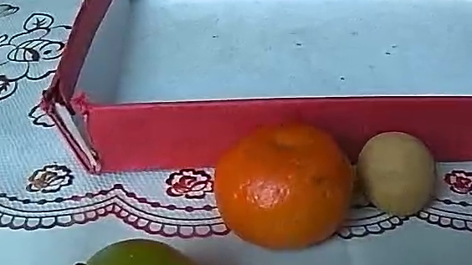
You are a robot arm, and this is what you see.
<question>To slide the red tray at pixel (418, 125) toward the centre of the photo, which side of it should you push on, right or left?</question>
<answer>Right.</answer>
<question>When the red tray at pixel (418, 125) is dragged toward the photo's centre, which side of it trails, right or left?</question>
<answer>Right.</answer>
